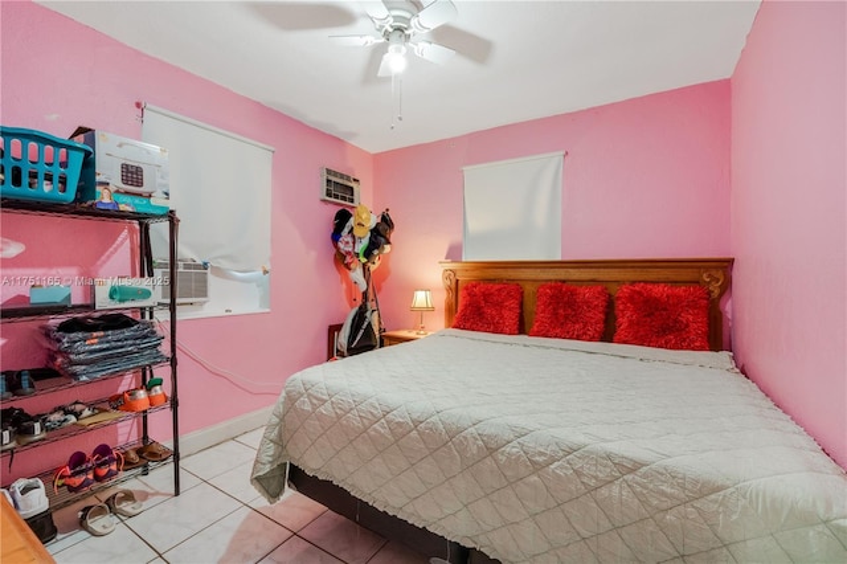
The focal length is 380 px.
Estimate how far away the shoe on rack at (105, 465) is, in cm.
179.3
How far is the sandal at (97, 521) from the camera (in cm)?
171.0
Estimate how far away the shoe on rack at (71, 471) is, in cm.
170.7
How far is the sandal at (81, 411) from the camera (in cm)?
180.2
